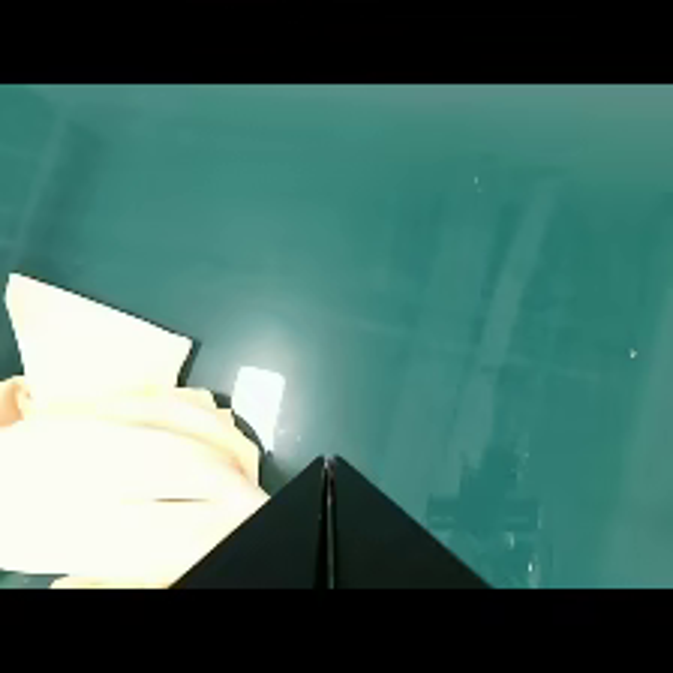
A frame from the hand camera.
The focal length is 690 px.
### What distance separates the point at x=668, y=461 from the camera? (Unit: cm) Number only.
43.7

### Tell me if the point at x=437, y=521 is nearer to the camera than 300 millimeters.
no

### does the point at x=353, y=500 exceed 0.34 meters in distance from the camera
no

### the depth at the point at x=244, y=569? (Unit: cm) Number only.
10.8

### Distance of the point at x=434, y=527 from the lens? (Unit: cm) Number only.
46.7

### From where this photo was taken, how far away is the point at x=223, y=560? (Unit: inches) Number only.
4.4

